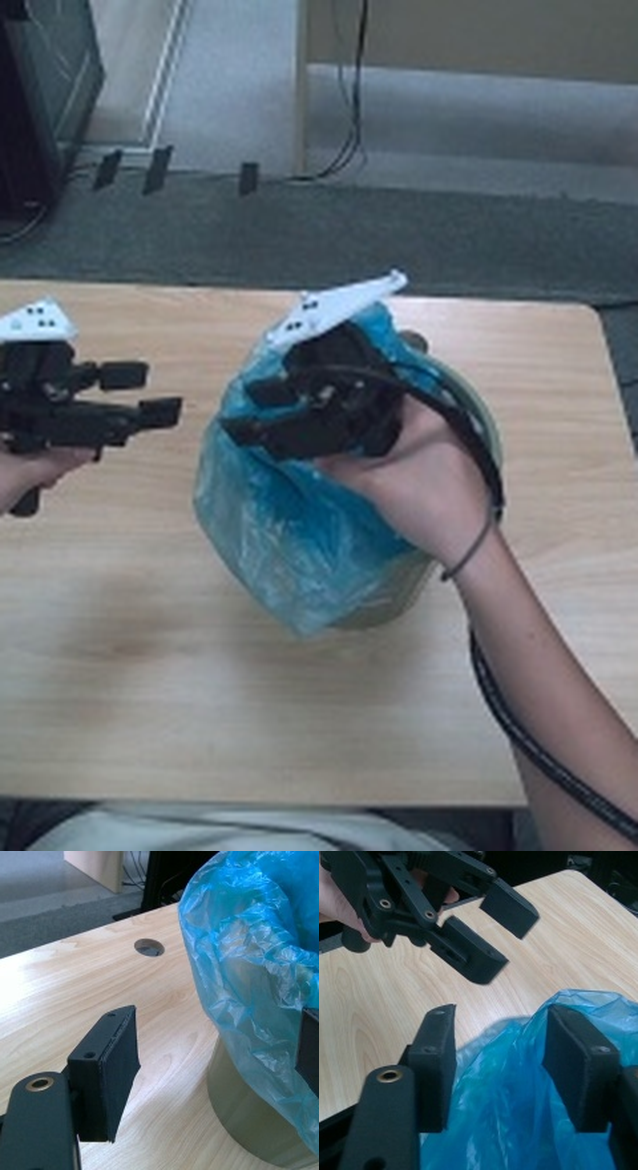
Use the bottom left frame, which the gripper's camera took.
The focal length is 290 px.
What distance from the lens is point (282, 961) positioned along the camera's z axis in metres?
0.139

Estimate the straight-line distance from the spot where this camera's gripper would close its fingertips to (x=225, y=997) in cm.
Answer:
5.8

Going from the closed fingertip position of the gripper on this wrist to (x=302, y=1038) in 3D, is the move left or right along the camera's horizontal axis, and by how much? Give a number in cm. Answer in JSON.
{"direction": "right", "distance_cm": 2.8}

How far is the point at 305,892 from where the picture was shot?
0.182 meters

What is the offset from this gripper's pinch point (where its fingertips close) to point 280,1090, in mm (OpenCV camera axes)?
(38, 33, 28)

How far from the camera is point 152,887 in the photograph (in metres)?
1.596

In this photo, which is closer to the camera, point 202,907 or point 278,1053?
point 278,1053

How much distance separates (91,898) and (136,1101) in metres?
1.854

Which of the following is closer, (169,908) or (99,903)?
(169,908)

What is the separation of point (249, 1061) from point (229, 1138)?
15.4 centimetres

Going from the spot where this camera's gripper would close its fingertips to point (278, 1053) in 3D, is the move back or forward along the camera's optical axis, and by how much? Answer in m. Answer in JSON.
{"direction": "forward", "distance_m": 0.023}

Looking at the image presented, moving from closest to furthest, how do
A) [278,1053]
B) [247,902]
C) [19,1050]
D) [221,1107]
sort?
1. [278,1053]
2. [247,902]
3. [221,1107]
4. [19,1050]

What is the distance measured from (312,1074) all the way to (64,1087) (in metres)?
0.074

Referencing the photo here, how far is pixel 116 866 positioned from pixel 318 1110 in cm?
213.2

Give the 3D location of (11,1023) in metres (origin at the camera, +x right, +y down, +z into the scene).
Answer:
(-0.158, 0.014, 0.331)

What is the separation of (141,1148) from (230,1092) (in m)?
0.094

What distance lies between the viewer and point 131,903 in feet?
6.410

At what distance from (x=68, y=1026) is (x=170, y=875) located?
4.800ft

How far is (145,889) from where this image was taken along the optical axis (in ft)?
5.351

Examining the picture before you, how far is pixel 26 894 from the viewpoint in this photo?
1.805 m

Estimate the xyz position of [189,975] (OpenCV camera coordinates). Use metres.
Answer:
(0.047, -0.054, 0.441)

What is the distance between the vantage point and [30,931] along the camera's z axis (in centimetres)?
155.8

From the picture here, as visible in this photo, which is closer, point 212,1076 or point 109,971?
point 212,1076

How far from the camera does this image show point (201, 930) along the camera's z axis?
0.586 feet

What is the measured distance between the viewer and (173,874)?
1.579 meters

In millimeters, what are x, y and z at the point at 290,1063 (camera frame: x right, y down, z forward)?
(61, 24, 127)

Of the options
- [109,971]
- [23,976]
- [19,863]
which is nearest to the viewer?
[23,976]
